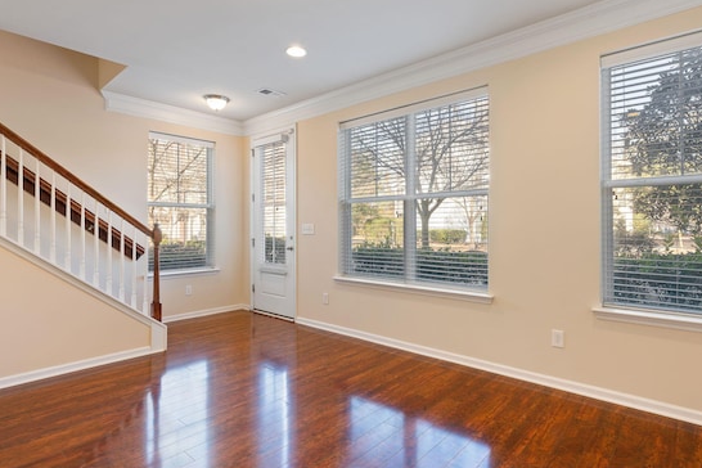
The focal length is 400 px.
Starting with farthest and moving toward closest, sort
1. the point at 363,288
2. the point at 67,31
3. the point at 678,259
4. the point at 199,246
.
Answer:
the point at 199,246 > the point at 363,288 > the point at 67,31 > the point at 678,259

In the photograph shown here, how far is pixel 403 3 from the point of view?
2.64 m

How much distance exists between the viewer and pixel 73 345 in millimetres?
3342

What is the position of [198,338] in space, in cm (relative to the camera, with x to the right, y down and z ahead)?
(-157, 109, 425)

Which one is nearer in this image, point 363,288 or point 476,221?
point 476,221

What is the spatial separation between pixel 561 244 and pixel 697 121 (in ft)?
3.51

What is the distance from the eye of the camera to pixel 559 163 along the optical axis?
2828 millimetres

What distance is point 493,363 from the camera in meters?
3.18

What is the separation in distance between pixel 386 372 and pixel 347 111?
2.69m

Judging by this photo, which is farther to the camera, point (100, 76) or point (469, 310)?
point (100, 76)

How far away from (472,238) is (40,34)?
3726 mm

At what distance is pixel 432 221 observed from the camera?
3.68 metres

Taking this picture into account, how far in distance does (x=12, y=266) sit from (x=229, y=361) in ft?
5.67

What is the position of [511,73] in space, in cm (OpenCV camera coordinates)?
(125, -124, 309)

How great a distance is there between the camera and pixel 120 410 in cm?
260

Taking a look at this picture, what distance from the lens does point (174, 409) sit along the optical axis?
8.56ft

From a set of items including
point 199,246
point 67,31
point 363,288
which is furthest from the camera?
point 199,246

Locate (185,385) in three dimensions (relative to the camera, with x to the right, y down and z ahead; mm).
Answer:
(-1208, 1112, 3010)

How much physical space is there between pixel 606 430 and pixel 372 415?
135 centimetres

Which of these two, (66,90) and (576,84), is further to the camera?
(66,90)

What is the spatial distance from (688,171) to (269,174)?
14.2 ft

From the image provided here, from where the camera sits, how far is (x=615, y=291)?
2.65 metres

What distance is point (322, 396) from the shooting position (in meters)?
2.76
